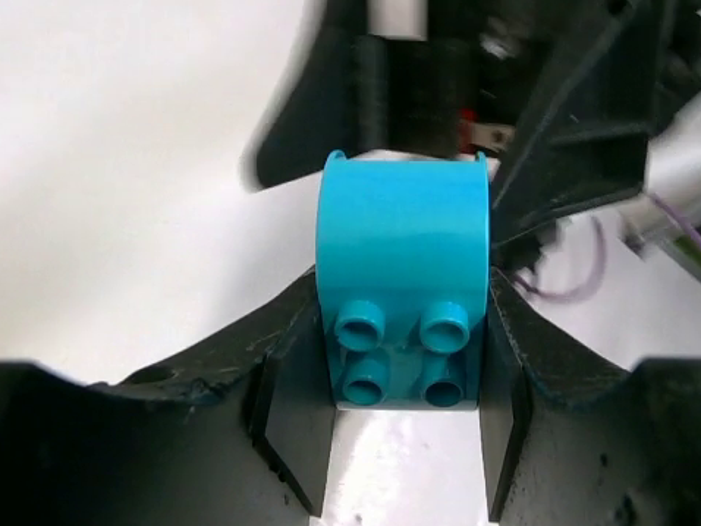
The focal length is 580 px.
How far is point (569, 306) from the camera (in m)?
0.71
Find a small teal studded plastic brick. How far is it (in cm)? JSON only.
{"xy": [401, 241], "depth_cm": 11.5}
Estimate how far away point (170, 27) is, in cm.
57.7
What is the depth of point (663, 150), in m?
0.50
